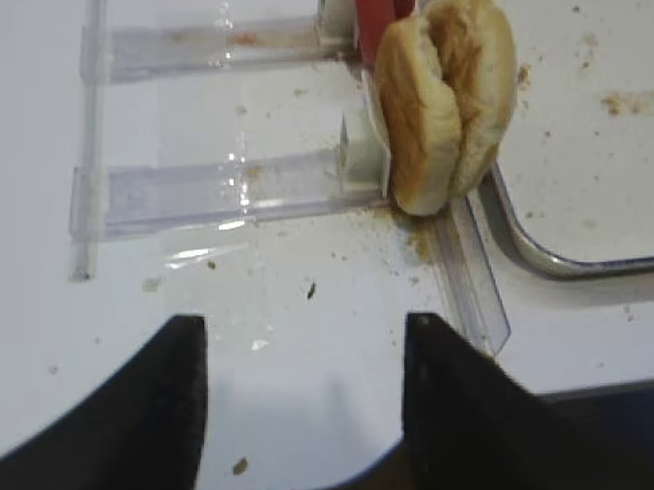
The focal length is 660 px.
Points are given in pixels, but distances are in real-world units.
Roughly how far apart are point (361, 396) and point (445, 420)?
7.36 inches

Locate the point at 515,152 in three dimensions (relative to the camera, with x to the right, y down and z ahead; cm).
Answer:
(9.6, -4.7, 33.9)

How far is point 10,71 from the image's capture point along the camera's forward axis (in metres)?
0.358

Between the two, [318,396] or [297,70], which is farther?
[297,70]

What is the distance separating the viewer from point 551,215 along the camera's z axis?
12.62 inches

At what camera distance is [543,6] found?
15.53 inches

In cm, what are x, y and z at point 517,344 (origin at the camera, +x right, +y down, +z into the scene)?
(8.2, 4.3, 29.1)

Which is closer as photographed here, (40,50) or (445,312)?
(445,312)

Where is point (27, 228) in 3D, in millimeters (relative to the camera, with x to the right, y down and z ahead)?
(-142, -8, 309)

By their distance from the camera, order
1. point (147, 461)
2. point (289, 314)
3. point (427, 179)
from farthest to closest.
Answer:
point (289, 314) > point (427, 179) > point (147, 461)

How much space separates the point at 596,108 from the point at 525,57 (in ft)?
0.160

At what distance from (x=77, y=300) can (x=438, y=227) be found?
0.170 m

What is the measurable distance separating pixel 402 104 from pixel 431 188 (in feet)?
0.124

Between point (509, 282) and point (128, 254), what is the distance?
176 mm

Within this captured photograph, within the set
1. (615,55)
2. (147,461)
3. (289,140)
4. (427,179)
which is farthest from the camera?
(615,55)

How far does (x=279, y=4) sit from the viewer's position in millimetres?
392

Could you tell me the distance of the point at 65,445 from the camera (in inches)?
2.97

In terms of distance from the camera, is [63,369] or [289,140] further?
[289,140]

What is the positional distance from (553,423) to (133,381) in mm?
54

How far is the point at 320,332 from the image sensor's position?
29.0cm

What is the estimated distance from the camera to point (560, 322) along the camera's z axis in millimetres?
297

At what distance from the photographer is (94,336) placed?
0.933ft

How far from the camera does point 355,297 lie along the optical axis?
0.299m
